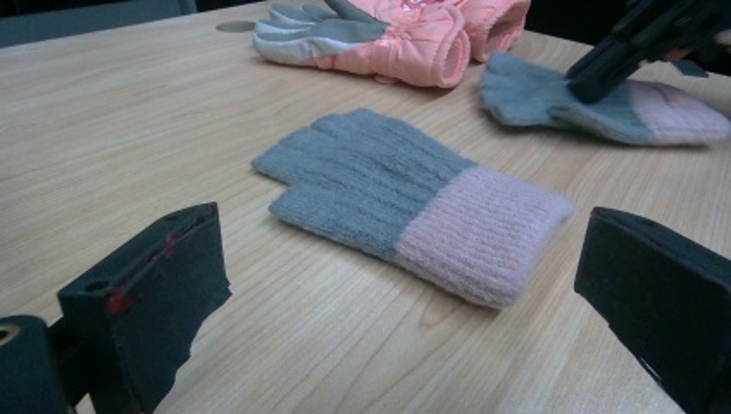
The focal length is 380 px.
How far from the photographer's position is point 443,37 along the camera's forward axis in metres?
0.283

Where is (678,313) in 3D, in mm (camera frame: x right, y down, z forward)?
(54, 18, 65)

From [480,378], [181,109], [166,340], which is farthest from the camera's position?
[181,109]

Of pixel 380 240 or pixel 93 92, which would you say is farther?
pixel 93 92

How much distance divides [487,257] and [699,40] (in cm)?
20.3

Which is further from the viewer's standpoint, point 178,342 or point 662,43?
point 662,43

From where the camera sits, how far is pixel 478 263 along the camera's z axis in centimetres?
14.5

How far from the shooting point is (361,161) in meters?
0.209

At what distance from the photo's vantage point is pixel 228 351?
13.2 centimetres

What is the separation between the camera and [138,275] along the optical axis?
64 millimetres

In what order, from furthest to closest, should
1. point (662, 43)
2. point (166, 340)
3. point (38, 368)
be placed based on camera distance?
point (662, 43)
point (166, 340)
point (38, 368)

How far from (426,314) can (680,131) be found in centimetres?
23.1

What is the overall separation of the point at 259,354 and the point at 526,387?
9.3cm

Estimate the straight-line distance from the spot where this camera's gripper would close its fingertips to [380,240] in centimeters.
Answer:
4.8

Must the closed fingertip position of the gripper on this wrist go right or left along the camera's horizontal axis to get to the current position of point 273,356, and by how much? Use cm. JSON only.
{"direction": "left", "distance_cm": 4.2}

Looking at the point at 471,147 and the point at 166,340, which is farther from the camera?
the point at 471,147

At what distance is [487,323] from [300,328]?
71 mm

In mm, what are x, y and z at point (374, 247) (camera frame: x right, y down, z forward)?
(4, 17, 162)

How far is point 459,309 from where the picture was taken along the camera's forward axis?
14.9cm

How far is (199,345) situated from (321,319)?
4.4 centimetres

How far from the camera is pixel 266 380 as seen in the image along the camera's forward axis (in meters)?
0.125

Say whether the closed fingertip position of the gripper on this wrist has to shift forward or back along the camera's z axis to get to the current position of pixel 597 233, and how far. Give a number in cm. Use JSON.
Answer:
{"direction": "back", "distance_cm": 3.0}

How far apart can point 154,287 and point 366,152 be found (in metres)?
0.160

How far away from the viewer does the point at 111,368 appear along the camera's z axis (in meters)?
0.060

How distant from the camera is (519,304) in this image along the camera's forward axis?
151mm

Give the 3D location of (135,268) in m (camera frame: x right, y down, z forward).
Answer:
(-0.040, 0.010, 0.064)

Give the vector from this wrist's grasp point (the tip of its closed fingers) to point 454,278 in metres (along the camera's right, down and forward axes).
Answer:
(0.025, 0.020, 0.033)
